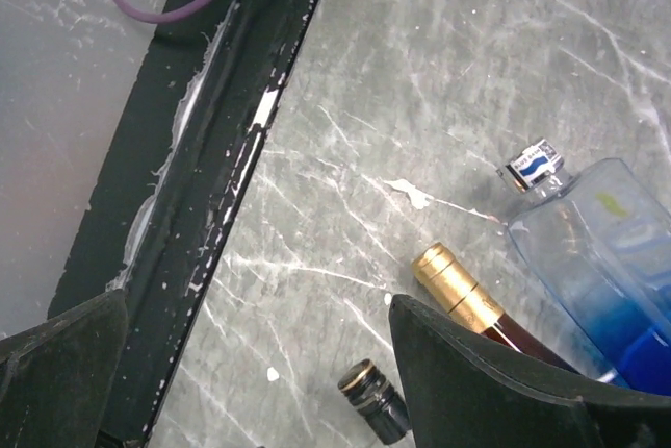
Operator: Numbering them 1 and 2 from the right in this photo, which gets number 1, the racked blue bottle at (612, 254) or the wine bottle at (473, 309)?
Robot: The racked blue bottle
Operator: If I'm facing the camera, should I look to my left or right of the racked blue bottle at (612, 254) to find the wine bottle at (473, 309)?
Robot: Right
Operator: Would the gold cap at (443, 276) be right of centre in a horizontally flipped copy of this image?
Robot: No
